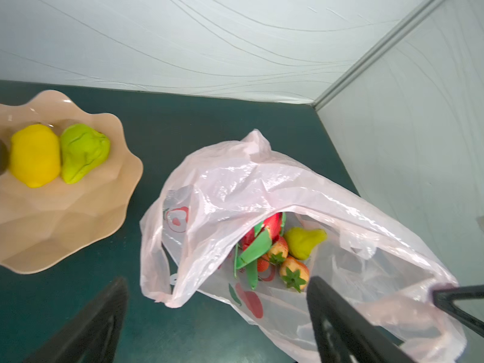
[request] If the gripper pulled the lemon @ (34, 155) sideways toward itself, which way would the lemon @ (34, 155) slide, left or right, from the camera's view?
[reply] right
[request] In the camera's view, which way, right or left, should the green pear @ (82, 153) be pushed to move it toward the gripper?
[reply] right
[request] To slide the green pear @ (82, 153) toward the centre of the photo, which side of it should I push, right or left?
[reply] left
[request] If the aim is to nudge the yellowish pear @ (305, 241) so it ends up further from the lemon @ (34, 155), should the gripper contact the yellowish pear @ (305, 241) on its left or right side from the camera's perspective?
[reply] left
